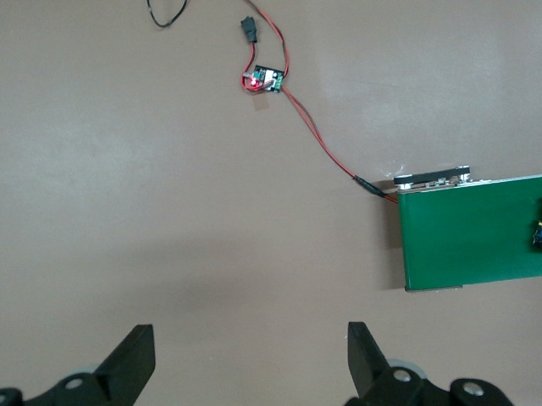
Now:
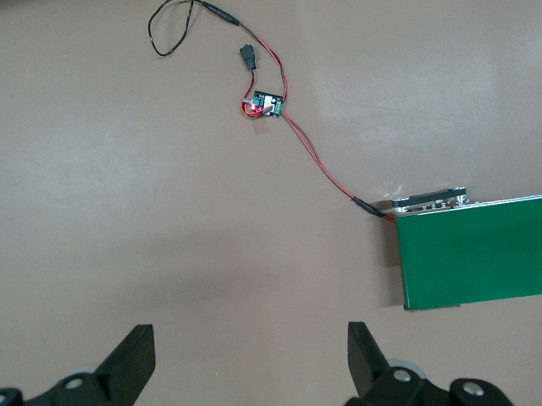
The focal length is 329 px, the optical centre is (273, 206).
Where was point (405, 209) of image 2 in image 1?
[408, 186]
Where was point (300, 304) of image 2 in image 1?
[298, 286]
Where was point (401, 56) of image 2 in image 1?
[406, 32]
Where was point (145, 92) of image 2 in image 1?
[142, 65]
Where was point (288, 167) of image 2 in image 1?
[288, 145]
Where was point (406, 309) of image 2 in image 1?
[407, 290]
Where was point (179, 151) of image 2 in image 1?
[176, 127]
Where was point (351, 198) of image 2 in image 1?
[353, 177]
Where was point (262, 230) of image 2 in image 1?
[260, 209]
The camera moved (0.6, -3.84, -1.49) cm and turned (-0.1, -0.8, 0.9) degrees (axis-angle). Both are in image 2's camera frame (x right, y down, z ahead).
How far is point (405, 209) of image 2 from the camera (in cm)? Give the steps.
Match in image 1: (408, 186)
Lens distortion: small
Corrected for the turn = (408, 186) rotated by (0.1, 0.8, -0.9) degrees = (413, 183)
Disparity in y = 183 − 209 = -26 px
Pixels from centre = 183 − 206 = -23 px
Depth = (focal length × move down − pixels from centre × move ahead) / disparity = (329 × (-3.84) − (-23) × (-1.49)) / (-26) = (-1263.36 − 34.27) / (-26) = -1297.63 / (-26) = 49.9 cm
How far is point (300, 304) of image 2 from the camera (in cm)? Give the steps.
Match in image 1: (298, 286)
Lens distortion: small
Corrected for the turn = (298, 286) rotated by (0.1, 0.8, -0.9) degrees = (304, 285)
Disparity in y = 285 − 304 = -19 px
Pixels from centre = 285 − 206 = 79 px
Depth = (focal length × move down − pixels from centre × move ahead) / disparity = (329 × (-3.84) − 79 × (-1.49)) / (-19) = (-1263.36 − (-117.71)) / (-19) = -1145.65 / (-19) = 60.3 cm
